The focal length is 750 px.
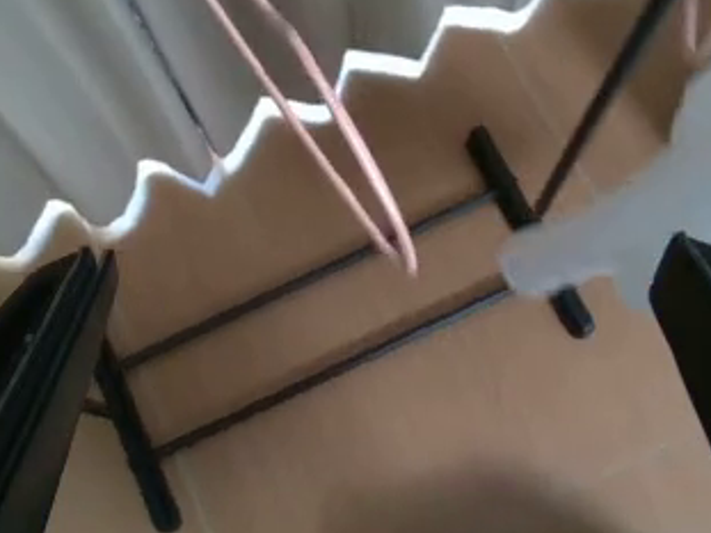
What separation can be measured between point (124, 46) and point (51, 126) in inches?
7.21

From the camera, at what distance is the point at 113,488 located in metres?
1.19

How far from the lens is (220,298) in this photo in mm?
1277

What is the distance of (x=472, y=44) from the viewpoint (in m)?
1.39

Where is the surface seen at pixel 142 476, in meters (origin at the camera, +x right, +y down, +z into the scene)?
(-0.345, 0.339, 1.172)

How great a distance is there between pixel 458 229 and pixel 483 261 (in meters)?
0.07

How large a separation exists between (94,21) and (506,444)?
85.4cm

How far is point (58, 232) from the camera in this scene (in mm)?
1311

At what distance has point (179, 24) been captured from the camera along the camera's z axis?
97.6cm

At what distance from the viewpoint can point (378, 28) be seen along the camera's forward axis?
1.25 metres

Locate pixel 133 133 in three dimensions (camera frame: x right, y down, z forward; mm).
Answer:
(-351, -209, 1169)

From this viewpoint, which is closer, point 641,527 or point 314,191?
point 641,527

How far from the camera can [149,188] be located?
52.67 inches

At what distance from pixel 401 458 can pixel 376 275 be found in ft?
1.01

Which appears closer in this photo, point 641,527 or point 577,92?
point 641,527

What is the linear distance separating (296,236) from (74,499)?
1.891 feet

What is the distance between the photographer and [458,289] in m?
1.26

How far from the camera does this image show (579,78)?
1.37 m

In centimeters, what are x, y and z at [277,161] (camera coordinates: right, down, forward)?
(-14.2, -18.8, 134.4)

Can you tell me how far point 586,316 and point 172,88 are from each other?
732 millimetres
